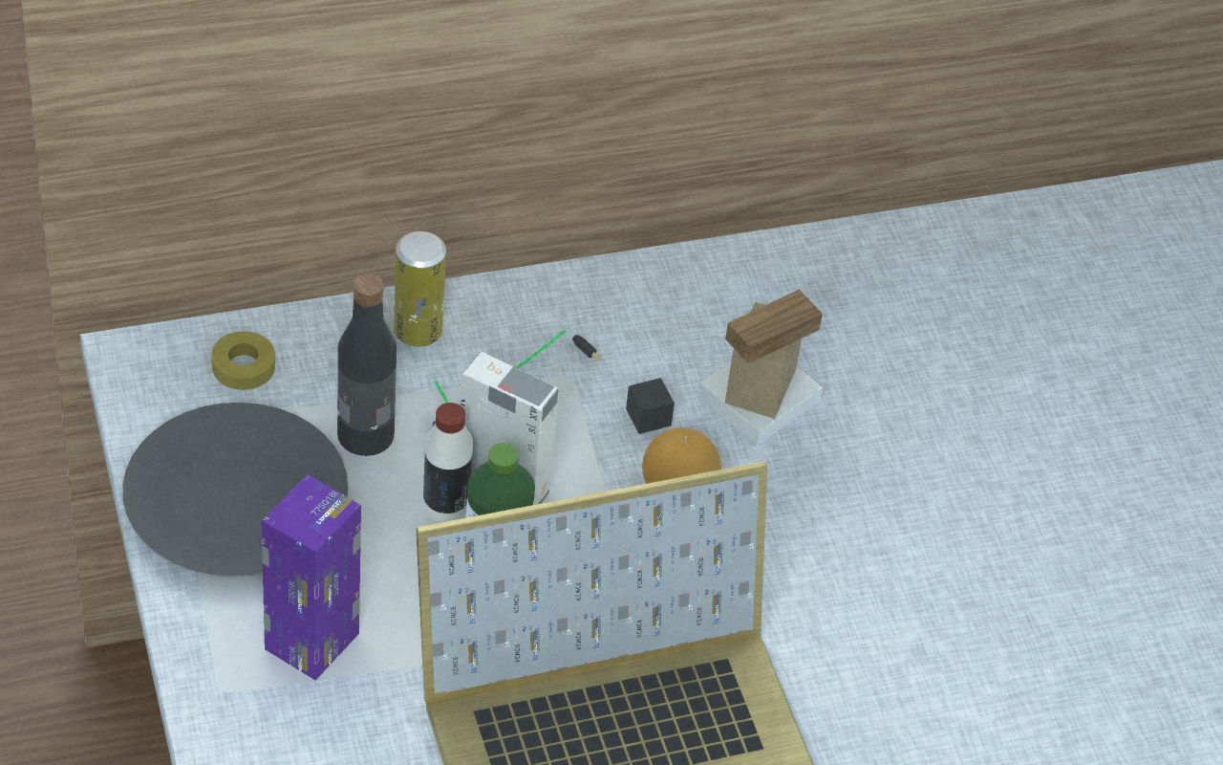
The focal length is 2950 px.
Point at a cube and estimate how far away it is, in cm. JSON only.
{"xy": [650, 405], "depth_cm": 312.6}
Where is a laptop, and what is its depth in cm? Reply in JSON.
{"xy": [606, 630], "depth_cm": 290.2}
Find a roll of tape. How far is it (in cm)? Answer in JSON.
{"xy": [243, 373], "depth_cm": 313.8}
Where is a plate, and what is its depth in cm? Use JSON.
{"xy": [222, 482], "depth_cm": 305.7}
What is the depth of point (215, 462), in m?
3.074
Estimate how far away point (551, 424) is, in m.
2.990
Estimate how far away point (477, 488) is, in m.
2.924
